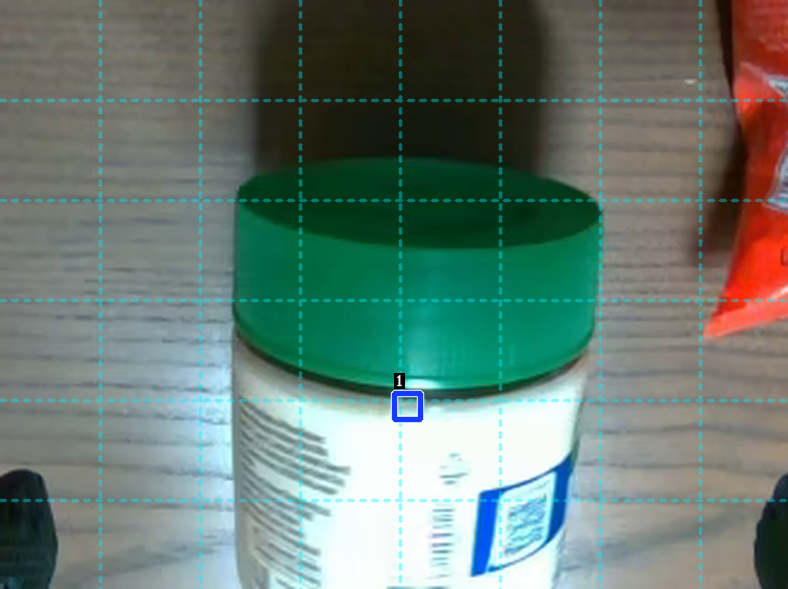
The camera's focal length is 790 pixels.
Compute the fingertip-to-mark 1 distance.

24 mm

